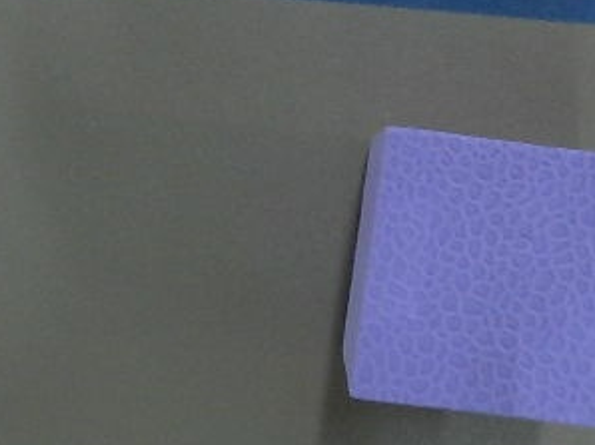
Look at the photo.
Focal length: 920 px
### How far is the spot at x=130, y=136 from me, looking through this camera? No need to be exact. Reply in plain English.
The z-distance from the camera to the spot at x=130, y=136 is 10 in.

### How far away from the viewer does the spot at x=222, y=340 sit? No need to be exact. Reply in plain English.
The spot at x=222, y=340 has a depth from the camera of 10 in.

### The spot at x=532, y=372 closer than 3 in to the lens? Yes or no?
No.

### Let me know whether the spot at x=170, y=228 is farther from the camera than 4.7 in. Yes or no?
Yes.

### Could you estimate how far the spot at x=246, y=100 is from the camera? No need to be exact. Reply in plain English.
Measured from the camera, the spot at x=246, y=100 is 10 in away.

### Length of the straight line joining the spot at x=60, y=40 and the spot at x=246, y=100? No need to be exact. Reply in plain English.
The real-world distance between the spot at x=60, y=40 and the spot at x=246, y=100 is approximately 2 in.

### How far is the spot at x=60, y=40 from me, looking through this camera? No need to be exact. Reply in plain English.
The depth of the spot at x=60, y=40 is 10 in.

### The spot at x=158, y=306 — depth? No need to be exact. Reply in plain English.
As far as I can tell, the spot at x=158, y=306 is 10 in from the camera.

